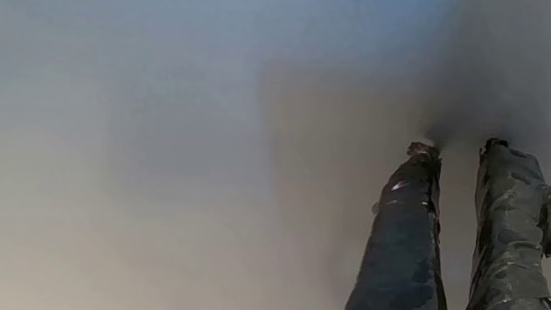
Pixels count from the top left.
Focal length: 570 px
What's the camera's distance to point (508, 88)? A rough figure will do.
Looks like 0.12 m.
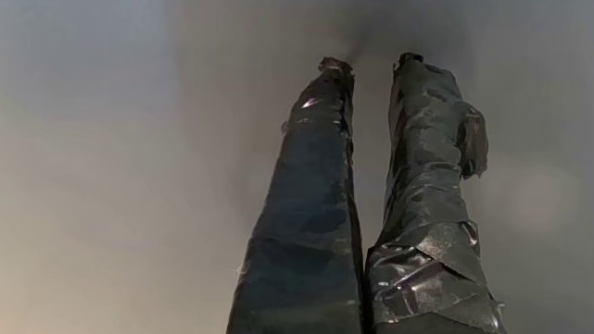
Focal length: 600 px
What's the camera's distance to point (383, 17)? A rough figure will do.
Looks like 0.12 m.
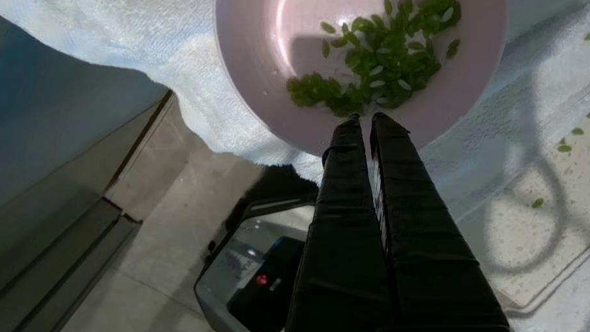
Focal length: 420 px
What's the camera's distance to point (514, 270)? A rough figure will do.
Looks like 0.26 m.
